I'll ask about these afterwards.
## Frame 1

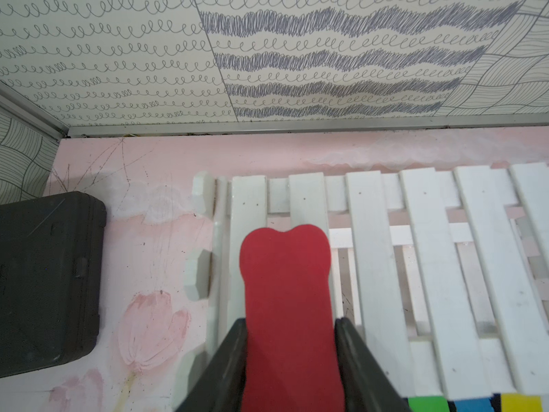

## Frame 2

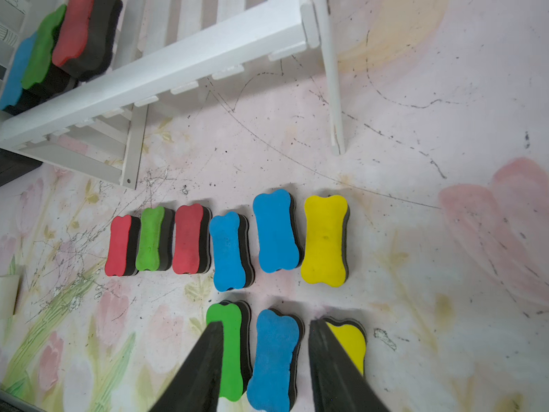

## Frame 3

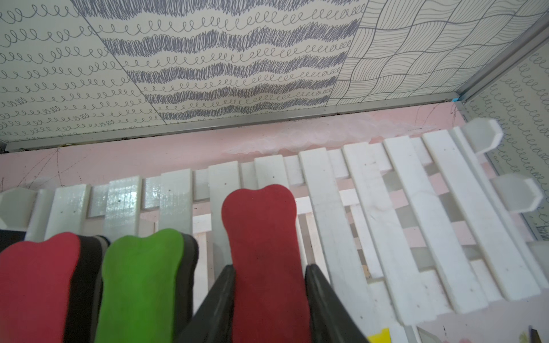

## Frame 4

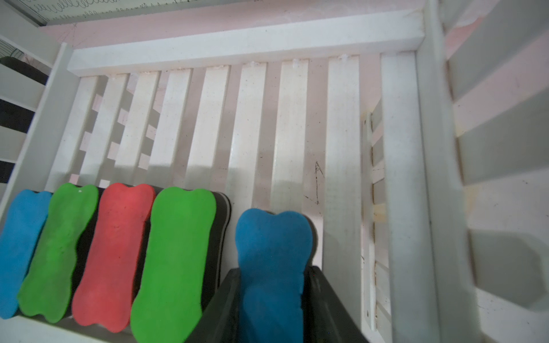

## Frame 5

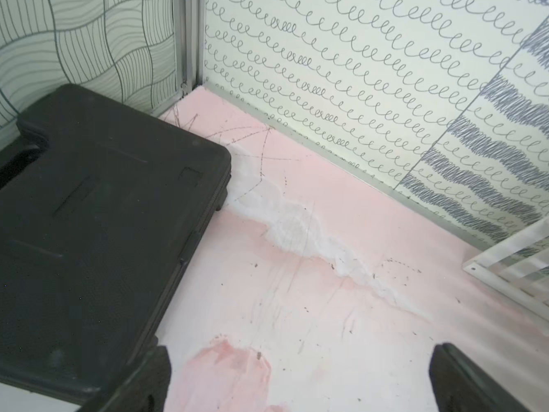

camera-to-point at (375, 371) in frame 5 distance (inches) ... 11.3
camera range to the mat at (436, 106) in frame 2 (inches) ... 8.2
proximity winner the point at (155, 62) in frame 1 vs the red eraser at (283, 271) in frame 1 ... red eraser at (283, 271) in frame 1
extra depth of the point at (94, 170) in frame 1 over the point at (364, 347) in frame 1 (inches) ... 15.8
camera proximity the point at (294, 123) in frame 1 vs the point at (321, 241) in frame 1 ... point at (321, 241) in frame 1
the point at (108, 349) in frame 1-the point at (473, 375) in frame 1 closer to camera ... point at (473, 375) in frame 1
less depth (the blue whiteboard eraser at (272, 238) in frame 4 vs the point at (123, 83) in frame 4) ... blue whiteboard eraser at (272, 238) in frame 4
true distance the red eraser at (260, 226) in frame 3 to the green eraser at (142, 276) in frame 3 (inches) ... 2.2
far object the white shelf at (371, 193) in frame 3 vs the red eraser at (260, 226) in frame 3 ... white shelf
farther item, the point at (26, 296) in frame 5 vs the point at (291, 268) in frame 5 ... point at (291, 268) in frame 5
